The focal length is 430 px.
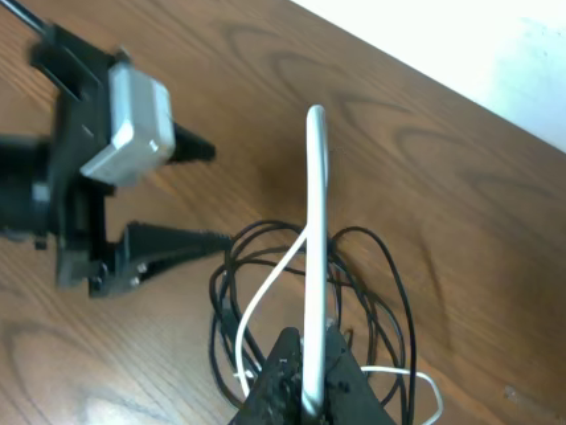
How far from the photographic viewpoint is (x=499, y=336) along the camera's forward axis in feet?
1.529

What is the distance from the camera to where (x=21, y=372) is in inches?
18.39

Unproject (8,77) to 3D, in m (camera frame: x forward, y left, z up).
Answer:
(0.600, 0.377, 0.186)

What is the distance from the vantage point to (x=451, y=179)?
0.533 meters

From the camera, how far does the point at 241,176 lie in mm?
541

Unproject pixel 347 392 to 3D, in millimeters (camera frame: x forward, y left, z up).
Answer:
(67, -10, -28)

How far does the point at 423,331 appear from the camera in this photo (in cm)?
47.1

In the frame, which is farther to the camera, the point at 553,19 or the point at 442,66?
the point at 442,66

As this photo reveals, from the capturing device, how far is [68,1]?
646 mm

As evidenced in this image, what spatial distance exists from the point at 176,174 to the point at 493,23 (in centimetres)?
41.0

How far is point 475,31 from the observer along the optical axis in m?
0.488

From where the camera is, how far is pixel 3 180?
0.221 metres

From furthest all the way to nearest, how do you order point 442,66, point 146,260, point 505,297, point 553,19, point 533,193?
point 442,66 → point 533,193 → point 505,297 → point 553,19 → point 146,260

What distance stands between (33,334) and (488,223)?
0.540m

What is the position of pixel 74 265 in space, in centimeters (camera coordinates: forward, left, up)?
(22.8, 10.9, -2.8)

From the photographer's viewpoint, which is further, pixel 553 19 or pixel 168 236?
pixel 553 19

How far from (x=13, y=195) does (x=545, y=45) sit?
50.6 centimetres

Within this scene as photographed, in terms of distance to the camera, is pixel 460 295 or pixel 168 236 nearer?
pixel 168 236

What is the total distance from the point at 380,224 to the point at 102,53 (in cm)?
38.4

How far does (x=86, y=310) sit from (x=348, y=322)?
294 millimetres

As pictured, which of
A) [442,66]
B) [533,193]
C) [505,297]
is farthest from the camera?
[442,66]

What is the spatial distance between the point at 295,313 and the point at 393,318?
110 millimetres

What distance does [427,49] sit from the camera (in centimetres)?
55.2
